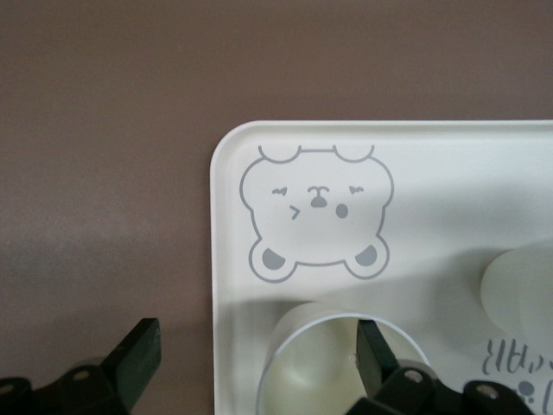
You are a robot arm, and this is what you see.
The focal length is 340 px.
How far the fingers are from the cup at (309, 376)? 7.3 cm
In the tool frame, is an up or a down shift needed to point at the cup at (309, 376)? down
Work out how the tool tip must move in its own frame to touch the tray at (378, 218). right 7.7 cm, up 5.2 cm, forward 6.5 cm
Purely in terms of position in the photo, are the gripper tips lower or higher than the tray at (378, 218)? lower
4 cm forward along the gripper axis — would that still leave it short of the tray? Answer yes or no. yes
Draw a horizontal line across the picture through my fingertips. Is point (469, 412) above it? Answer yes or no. no
